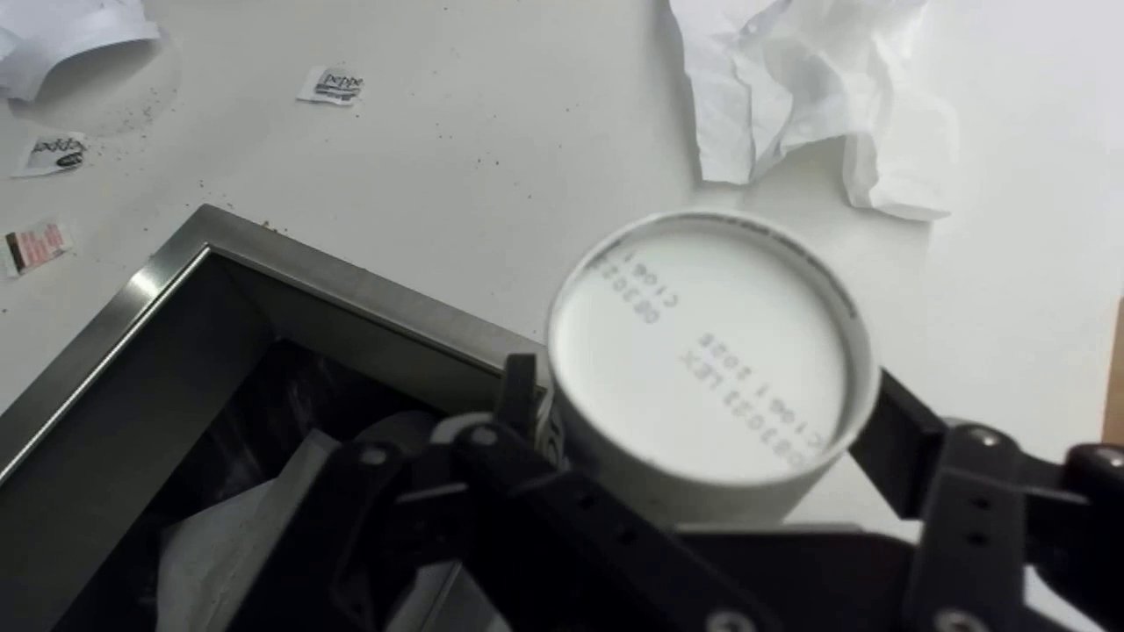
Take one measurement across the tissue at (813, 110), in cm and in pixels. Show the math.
Real size ≈ 11.4 cm
Opposite edges: (695, 110), (953, 110)
Size in the image = 953 - 695 = 258 px
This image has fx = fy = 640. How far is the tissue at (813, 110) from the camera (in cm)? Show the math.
Depth = focal length × real size / size in the image = 640 × 11.4 / 258 = 28.3 cm
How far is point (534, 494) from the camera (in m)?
0.10
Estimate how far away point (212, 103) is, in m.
0.31
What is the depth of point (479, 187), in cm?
28.6
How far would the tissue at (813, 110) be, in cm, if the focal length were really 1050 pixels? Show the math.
Depth = focal length × real size / size in the image = 1050 × 11.4 / 258 = 46.4 cm
